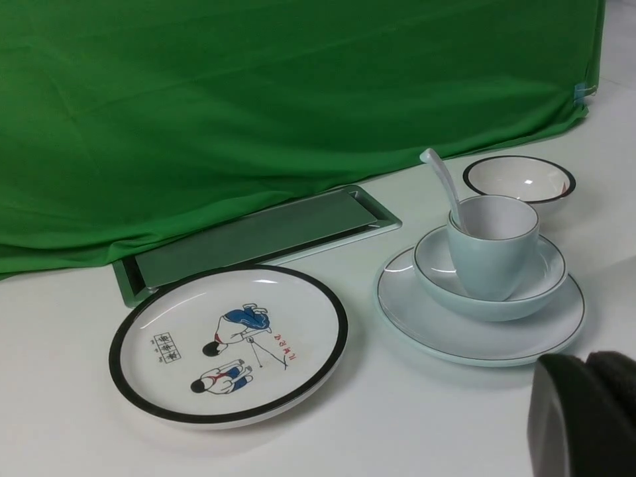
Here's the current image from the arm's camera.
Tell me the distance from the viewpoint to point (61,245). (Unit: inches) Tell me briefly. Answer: Approximately 24.5 in.
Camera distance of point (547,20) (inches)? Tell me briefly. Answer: It's about 30.8 in away.
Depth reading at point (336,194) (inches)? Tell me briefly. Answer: Point (336,194) sits about 28.5 in away.
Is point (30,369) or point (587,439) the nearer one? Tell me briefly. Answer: Point (587,439) is closer.
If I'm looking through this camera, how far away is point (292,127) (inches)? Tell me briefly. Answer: I'd say 27.1 in.
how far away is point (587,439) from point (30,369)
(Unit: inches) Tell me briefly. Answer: The distance is about 19.8 in.
